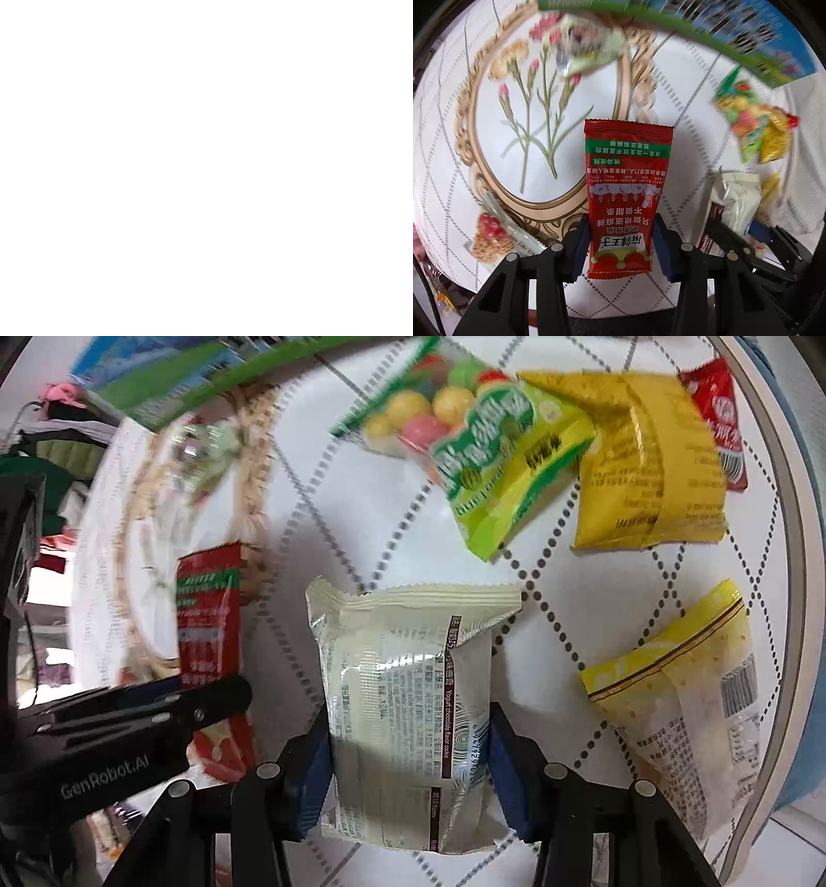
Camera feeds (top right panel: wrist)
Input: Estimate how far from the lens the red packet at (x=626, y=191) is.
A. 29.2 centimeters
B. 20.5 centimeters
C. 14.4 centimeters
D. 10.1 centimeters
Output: D. 10.1 centimeters
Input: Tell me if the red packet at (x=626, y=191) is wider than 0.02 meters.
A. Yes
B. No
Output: A. Yes
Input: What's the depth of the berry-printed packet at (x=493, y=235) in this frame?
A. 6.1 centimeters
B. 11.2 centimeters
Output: B. 11.2 centimeters
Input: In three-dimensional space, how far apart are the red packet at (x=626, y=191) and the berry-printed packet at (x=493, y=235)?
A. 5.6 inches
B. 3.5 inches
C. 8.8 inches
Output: A. 5.6 inches
